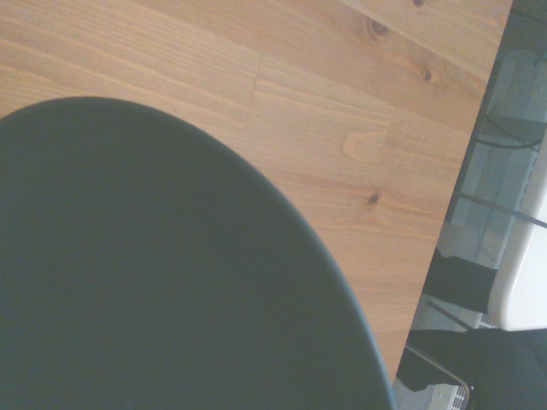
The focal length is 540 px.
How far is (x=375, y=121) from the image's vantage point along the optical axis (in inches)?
15.73

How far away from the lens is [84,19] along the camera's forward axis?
0.250 metres

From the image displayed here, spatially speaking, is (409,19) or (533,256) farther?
(533,256)

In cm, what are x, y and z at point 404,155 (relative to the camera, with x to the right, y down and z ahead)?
(10.4, -4.0, 43.3)

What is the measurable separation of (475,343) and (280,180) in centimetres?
126.0

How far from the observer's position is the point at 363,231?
42.5cm

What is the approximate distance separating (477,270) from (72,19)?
5.193 ft

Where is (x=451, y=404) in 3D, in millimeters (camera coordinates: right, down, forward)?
(662, 742, 2026)

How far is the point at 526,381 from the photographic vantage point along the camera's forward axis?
4.292 ft

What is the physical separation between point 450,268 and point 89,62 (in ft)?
5.210

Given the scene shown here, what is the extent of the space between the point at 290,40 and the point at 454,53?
17.5 cm

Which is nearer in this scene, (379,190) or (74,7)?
(74,7)

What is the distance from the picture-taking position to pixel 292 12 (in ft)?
1.066

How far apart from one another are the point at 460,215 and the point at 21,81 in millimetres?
1863

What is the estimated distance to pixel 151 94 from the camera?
0.281 metres

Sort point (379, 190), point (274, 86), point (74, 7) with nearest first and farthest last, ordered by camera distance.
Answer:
point (74, 7)
point (274, 86)
point (379, 190)

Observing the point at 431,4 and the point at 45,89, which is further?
the point at 431,4

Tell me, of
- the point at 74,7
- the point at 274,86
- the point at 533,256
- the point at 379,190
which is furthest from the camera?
the point at 533,256

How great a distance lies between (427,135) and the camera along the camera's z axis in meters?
0.446

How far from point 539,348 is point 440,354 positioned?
243mm

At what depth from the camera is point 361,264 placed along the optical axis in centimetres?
43.6

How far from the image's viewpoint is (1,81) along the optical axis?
0.770 ft

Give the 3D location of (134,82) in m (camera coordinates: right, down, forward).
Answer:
(-0.070, -0.061, 0.273)
